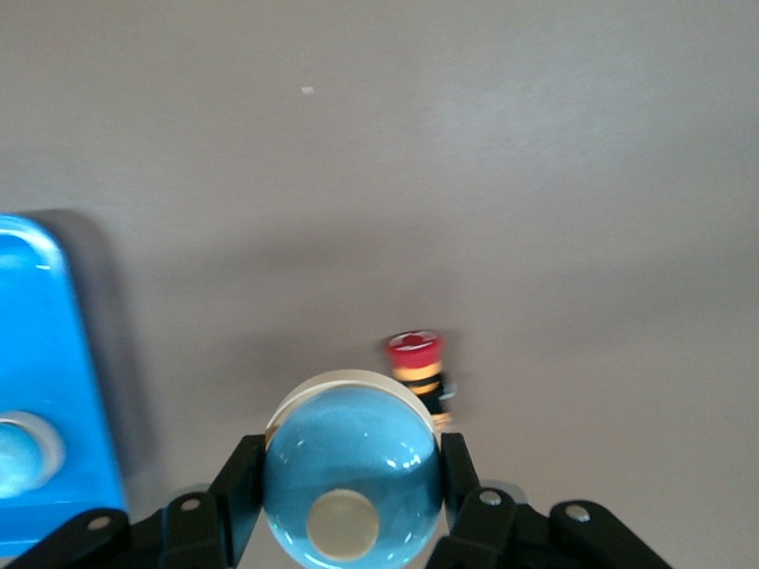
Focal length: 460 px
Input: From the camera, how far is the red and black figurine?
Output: Relative to the camera, the red and black figurine sits at a depth of 31 cm.
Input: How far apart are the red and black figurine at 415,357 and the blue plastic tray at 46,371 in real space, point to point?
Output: In the real scene, the red and black figurine at 415,357 and the blue plastic tray at 46,371 are separated by 29 cm, point to point.
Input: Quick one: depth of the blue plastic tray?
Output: The z-distance from the camera to the blue plastic tray is 35 cm.
